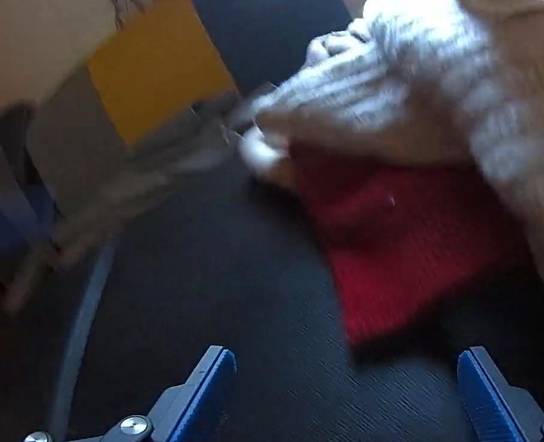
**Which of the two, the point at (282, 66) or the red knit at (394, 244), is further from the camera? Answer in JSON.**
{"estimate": "point at (282, 66)"}

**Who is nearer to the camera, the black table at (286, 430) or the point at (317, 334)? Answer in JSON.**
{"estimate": "black table at (286, 430)"}

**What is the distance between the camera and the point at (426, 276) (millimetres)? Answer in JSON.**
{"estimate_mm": 189}

